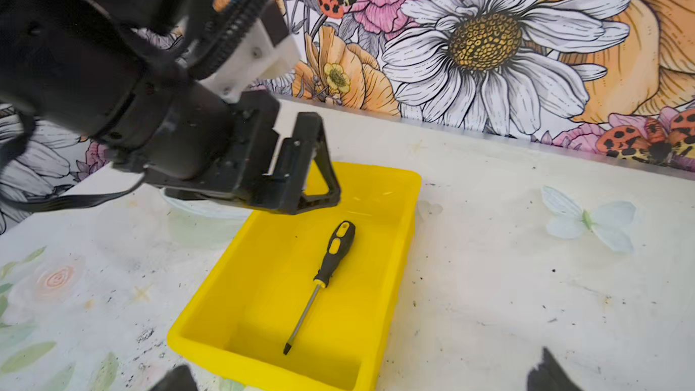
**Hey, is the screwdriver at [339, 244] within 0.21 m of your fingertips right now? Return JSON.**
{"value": false}

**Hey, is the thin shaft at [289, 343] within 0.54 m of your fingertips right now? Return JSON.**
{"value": true}

